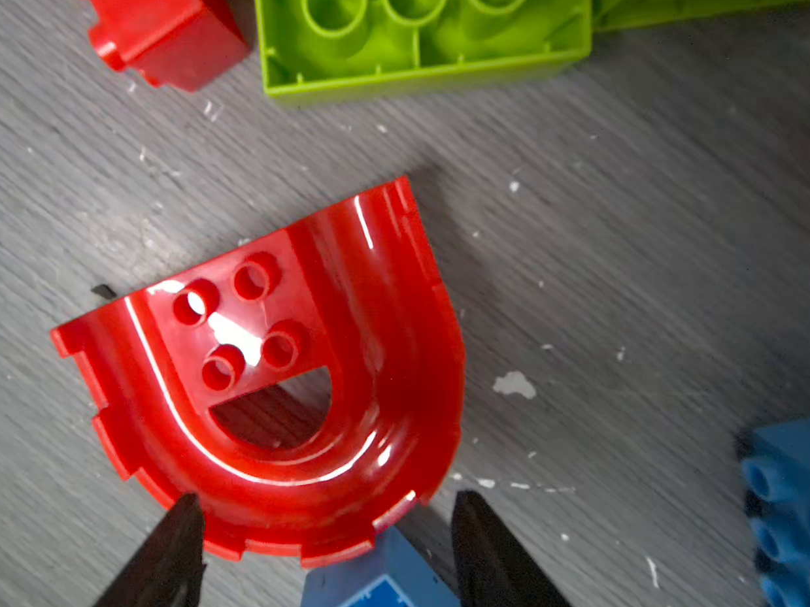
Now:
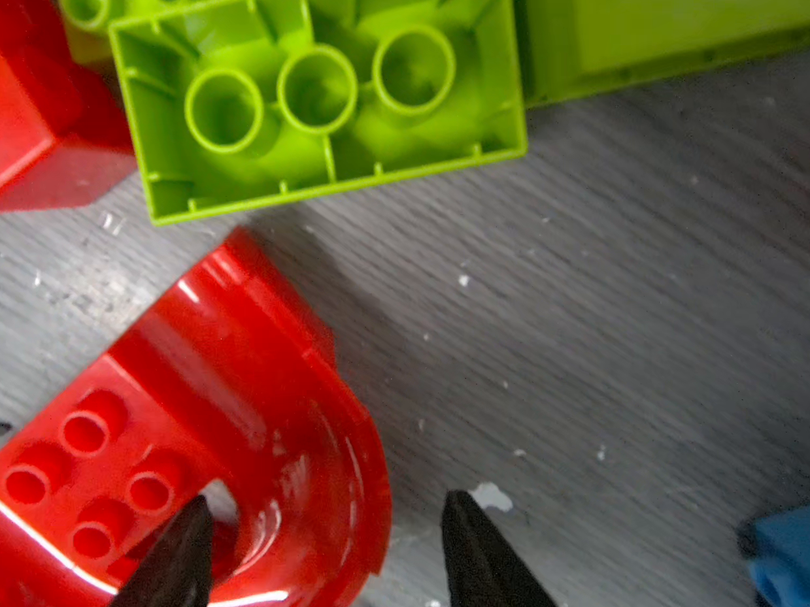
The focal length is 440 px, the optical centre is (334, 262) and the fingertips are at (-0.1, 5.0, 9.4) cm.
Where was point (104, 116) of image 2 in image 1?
[221, 6]
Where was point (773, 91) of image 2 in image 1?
out of view
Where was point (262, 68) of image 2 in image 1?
out of view
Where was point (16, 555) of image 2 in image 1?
[138, 370]
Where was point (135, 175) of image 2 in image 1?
[242, 61]
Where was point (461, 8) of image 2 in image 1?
out of view
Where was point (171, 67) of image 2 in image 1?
out of view
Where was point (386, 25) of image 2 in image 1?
out of view
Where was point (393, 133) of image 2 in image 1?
[467, 43]
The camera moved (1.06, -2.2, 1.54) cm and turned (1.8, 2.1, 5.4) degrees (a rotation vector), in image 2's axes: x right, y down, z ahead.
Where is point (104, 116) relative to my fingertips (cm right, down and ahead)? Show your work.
In image 1: (221, 6)
Lens distortion: small
Without the rotation = (221, 6) rotated by (-1.8, -2.1, -5.4) degrees = (183, 34)
Shift in y = 34 - 116 = -82 px
Pixels from centre = 34 - 262 = -228 px
Depth = (focal length · move down - pixels from centre · move ahead) / shift = (440 · (-2.2) - (-228) · 1.54) / (-82) = (-968 - (-351.12)) / (-82) = -616.88 / (-82) = 7.5 cm
Right of the camera ≈ -3.9 cm
Down from the camera ≈ -2.3 cm
Offset = (right, down, depth) - fingertips = (-3.9, -2.3, 7.5) - (-0.1, 5.0, 9.4) = (-3.8, -7.3, -1.9) cm
Would closing now pinch that exact spot? no
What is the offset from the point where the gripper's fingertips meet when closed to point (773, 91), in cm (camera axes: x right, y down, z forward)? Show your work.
In image 1: out of view, so can't triangulate
Depth by eye ≈ 8.7 cm
Right of the camera ≈ 8.7 cm
Down from the camera ≈ -3.2 cm
Offset = (right, down, depth) - fingertips = (8.7, -3.2, 8.7) - (-0.1, 5.0, 9.4) = (8.8, -8.2, -0.7) cm
Would closing now pinch that exact spot? no
